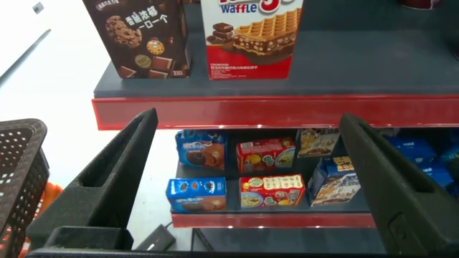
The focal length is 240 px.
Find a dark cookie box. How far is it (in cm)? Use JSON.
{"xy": [140, 36], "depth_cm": 22.7}
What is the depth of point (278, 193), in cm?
53.0
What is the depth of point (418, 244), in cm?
7.4
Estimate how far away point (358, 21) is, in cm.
36.0
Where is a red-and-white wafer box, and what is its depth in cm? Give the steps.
Location: (251, 36)
Opposite edges: (205, 39), (295, 39)
Apparent span = 295 - 205 = 90 px
True span ≈ 9.1 cm
Distance from the camera = focal length * true span / apparent span = 240 * 9.1 / 90 = 24.3 cm
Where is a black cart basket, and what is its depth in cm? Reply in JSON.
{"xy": [18, 179], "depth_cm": 26.2}
